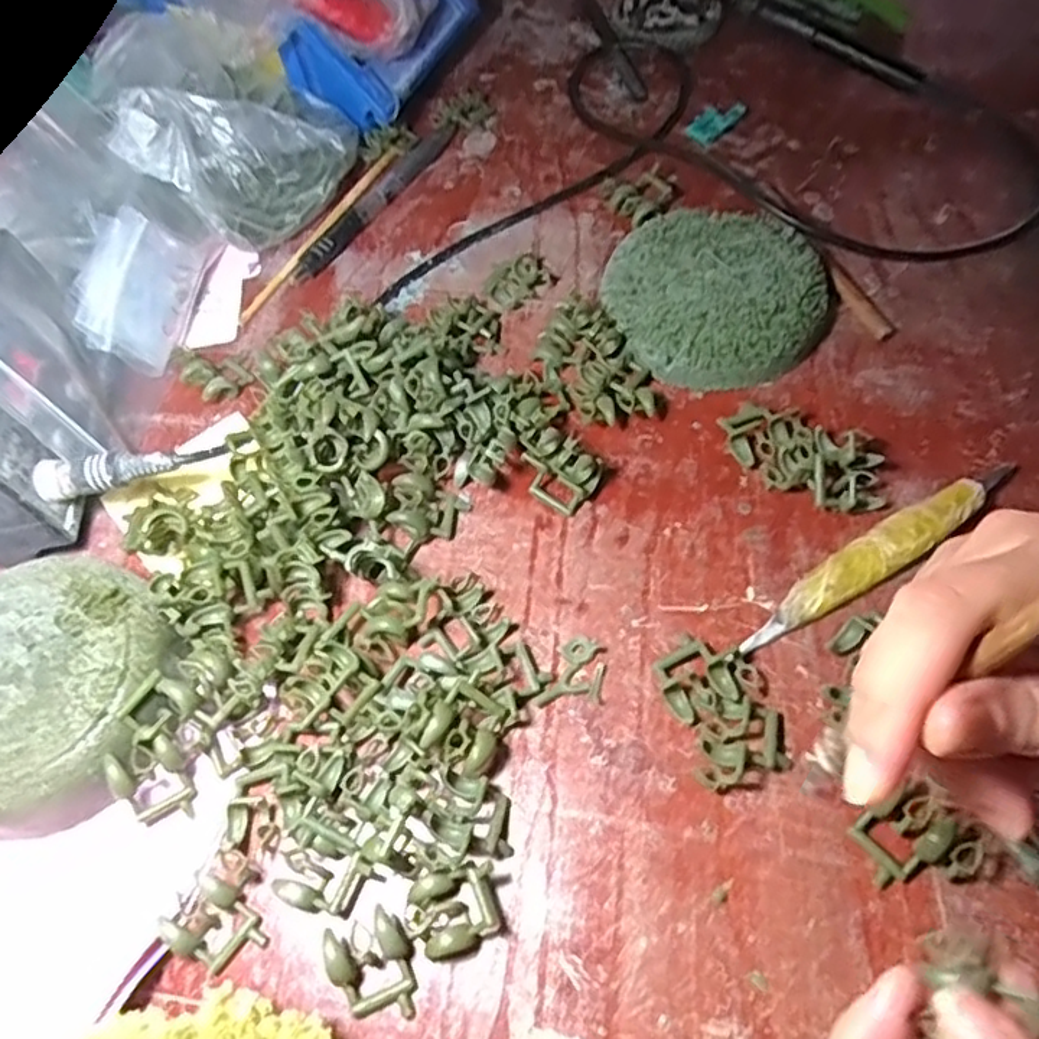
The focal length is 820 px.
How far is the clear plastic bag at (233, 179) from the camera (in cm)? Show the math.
Edges: (108, 112), (351, 169)
Physical size ≈ 13.8 cm
Apparent size = √((351 - 108)² + (169 - 112)²) = 250 px
Depth = focal length · physical size / apparent size = 820 · 13.8 / 250 = 45.3 cm
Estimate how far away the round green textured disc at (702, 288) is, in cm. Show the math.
Edges: (599, 296), (833, 296)
Physical size ≈ 11.5 cm
Apparent size = 833 - 599 = 234 px
Depth = focal length · physical size / apparent size = 820 · 11.5 / 234 = 40.3 cm
